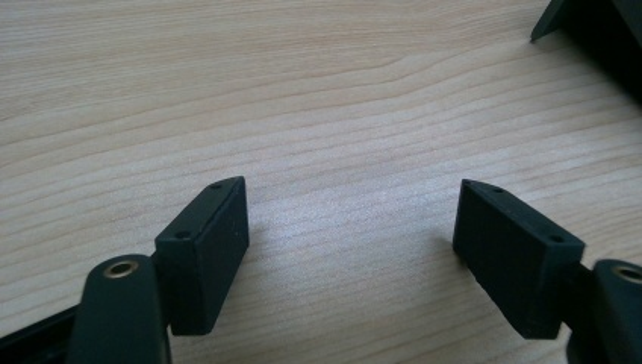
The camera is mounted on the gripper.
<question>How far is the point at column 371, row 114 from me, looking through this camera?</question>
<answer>That's 13.6 centimeters.</answer>
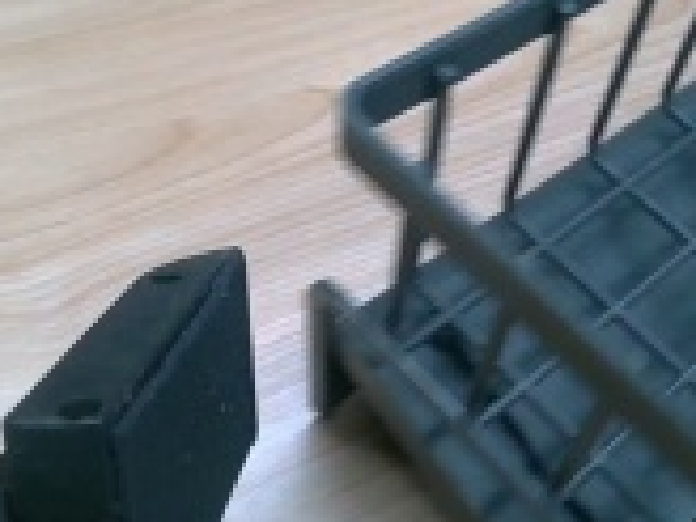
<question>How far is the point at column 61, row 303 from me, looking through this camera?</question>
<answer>That's 22.8 centimeters.</answer>
